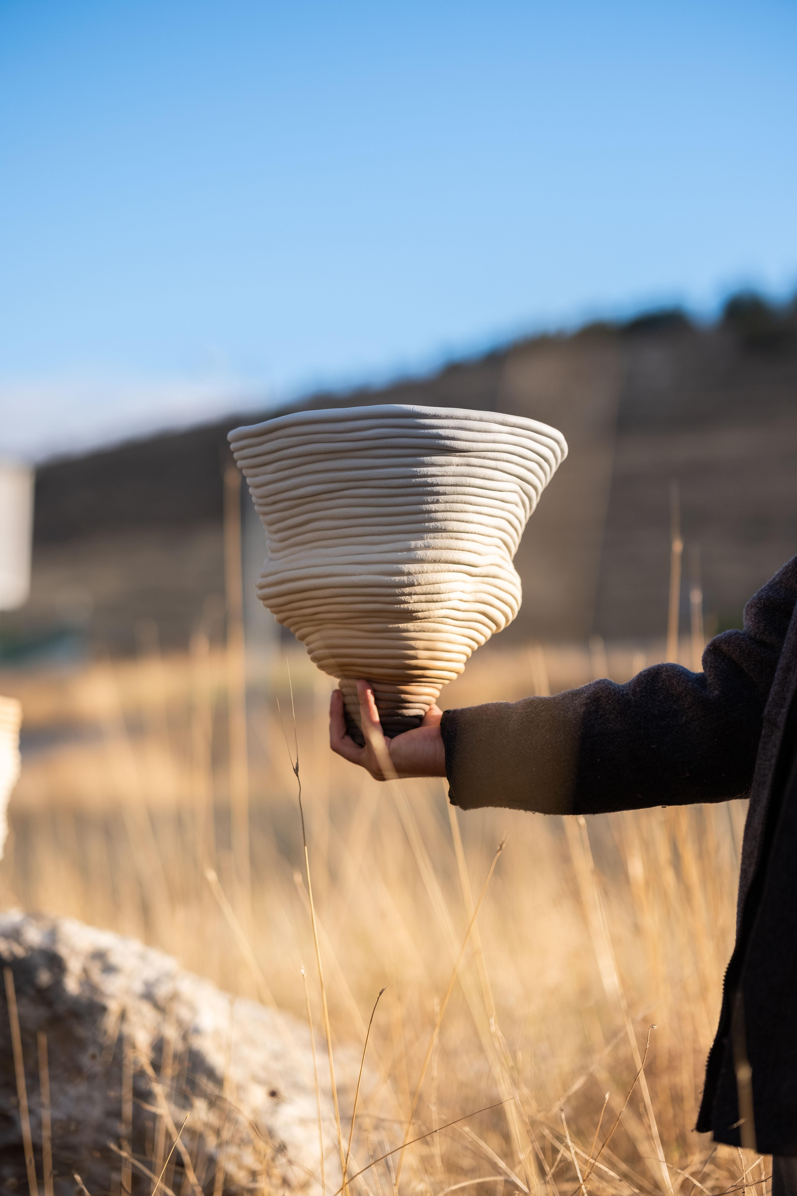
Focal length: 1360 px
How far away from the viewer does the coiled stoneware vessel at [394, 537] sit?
Around 123 cm
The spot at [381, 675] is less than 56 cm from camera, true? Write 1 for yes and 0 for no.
0
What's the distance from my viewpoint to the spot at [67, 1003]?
Around 184 cm
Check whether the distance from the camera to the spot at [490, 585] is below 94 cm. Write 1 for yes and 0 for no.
0
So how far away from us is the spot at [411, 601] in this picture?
Around 123 cm
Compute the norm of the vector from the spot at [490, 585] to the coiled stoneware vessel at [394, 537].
Around 11 cm
